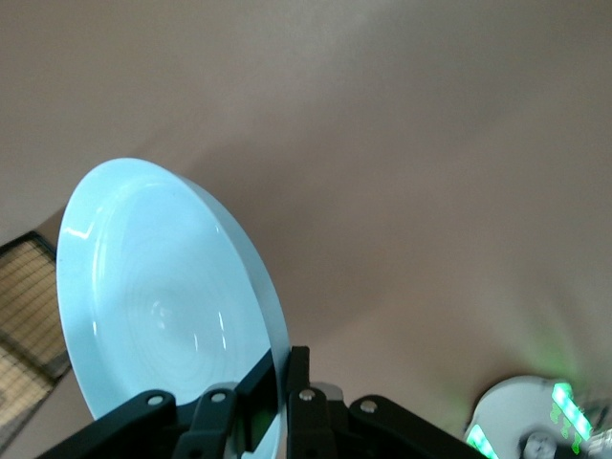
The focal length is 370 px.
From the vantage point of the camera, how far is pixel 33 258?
49.6cm

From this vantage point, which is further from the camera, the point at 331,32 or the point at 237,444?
the point at 331,32

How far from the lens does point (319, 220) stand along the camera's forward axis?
1.644 ft

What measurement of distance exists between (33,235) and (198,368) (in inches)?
17.60

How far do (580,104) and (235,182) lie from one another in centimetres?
44.0

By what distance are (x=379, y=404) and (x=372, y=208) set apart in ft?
1.317

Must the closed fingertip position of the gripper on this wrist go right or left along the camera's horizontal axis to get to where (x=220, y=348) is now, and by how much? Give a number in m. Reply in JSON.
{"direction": "left", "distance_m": 0.032}

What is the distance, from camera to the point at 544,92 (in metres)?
0.444

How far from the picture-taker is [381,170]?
0.477 meters

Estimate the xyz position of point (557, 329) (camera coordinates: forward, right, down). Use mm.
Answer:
(578, 394, 155)

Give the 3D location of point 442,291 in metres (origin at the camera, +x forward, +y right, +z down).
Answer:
(0.547, 0.198, 0.089)

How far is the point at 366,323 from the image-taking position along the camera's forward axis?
566 mm

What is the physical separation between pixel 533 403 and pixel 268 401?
636 millimetres

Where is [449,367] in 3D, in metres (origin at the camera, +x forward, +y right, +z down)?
(0.602, 0.231, 0.224)

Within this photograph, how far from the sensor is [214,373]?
183 millimetres

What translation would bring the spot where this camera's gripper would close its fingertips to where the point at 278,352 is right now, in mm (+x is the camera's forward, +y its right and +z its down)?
(-25, 0, -14)

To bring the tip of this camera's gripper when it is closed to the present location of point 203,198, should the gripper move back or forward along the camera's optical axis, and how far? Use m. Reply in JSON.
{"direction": "back", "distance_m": 0.019}

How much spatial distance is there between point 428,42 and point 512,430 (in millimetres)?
571

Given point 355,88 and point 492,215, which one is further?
point 492,215

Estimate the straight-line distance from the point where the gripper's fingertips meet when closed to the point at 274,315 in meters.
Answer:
0.035

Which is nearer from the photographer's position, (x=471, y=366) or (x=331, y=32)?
(x=331, y=32)

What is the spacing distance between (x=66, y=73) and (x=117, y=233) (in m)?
0.345

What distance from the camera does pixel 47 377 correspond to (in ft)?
1.359

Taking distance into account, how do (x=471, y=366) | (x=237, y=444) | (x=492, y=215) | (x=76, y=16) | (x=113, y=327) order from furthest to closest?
1. (x=471, y=366)
2. (x=492, y=215)
3. (x=76, y=16)
4. (x=113, y=327)
5. (x=237, y=444)

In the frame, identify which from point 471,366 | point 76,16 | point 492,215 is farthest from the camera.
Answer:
point 471,366

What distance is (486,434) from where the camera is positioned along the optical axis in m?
0.592

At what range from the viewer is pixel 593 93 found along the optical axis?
44.6 centimetres
